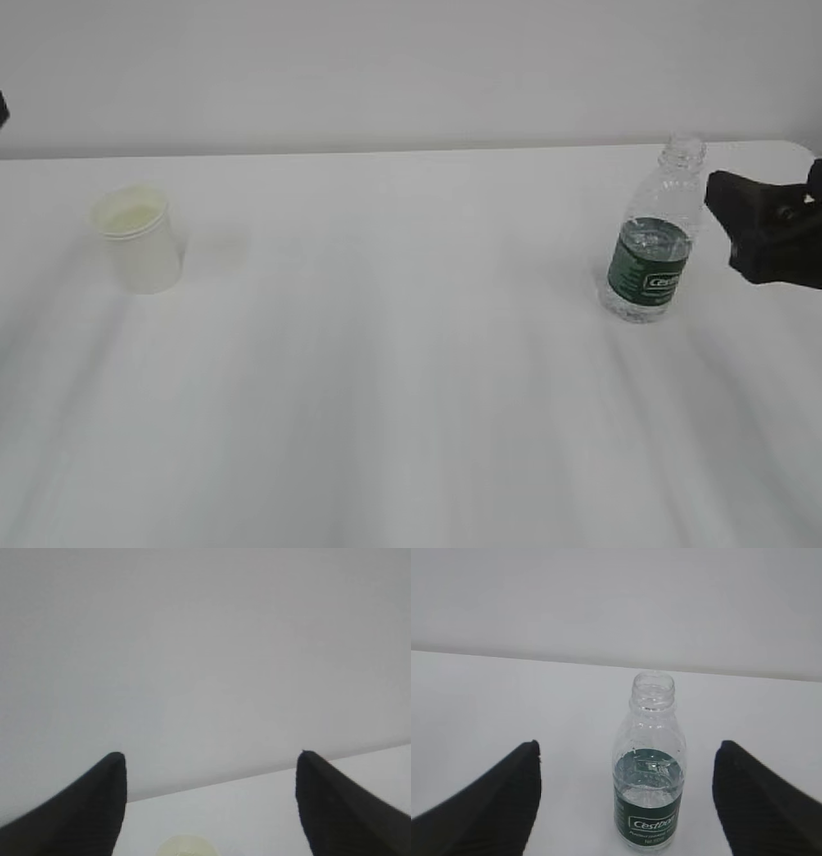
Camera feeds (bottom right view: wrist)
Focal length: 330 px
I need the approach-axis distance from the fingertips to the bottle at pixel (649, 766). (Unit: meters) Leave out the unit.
0.096
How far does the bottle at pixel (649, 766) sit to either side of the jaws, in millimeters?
right 18
